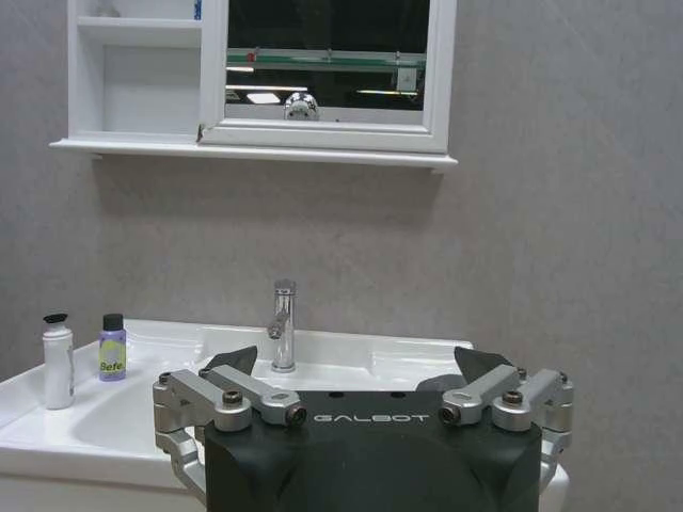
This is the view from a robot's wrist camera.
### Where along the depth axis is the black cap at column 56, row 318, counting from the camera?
That's 64.8 cm.

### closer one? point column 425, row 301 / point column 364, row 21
Looks like point column 364, row 21.

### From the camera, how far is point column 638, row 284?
The camera is 89.8 cm from point column 638, row 284.

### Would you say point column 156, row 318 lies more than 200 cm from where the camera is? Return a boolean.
False

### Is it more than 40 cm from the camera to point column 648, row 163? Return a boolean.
True

